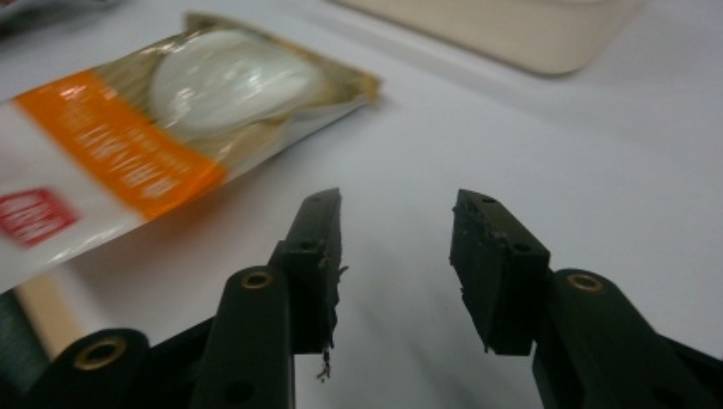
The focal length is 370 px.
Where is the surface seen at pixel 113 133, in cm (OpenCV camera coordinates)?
(-11.7, -3.3, 17.3)

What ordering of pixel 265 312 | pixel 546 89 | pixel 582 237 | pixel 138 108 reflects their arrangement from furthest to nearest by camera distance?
1. pixel 546 89
2. pixel 138 108
3. pixel 582 237
4. pixel 265 312

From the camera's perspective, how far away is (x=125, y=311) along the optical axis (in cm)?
15.7

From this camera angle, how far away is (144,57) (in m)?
0.202

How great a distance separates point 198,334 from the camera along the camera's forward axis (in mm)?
67

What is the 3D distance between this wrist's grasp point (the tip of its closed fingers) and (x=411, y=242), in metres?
0.055

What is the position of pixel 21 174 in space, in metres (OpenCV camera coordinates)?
(-0.142, -0.012, 0.154)

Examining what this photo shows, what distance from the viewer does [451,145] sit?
0.642 ft

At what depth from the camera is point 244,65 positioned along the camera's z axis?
7.79 inches

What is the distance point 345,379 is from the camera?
0.135m

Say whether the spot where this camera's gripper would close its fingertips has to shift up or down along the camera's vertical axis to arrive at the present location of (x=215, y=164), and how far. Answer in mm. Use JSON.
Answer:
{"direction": "up", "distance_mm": 23}

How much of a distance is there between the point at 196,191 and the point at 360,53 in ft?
0.514

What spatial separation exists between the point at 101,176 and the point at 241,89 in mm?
75

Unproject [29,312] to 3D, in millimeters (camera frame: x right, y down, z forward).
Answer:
(-153, 50, 171)

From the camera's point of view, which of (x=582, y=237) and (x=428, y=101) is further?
(x=428, y=101)

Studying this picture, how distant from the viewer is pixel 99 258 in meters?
0.174

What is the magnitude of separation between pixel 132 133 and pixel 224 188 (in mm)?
48

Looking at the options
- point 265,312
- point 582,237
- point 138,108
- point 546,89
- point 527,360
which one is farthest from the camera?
point 546,89

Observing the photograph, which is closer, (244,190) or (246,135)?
(246,135)

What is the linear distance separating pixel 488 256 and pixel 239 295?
5.1 centimetres

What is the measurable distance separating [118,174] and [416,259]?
0.433ft

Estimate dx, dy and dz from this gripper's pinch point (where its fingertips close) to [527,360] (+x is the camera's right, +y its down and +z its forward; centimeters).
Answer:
(5.1, 5.0, 2.1)

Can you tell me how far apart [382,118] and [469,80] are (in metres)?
0.061

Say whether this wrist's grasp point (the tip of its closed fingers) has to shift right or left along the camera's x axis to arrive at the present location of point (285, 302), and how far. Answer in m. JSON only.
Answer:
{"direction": "left", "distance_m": 0.022}

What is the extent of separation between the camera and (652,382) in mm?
48

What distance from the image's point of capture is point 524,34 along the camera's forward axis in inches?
7.97

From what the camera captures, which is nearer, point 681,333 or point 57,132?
point 681,333
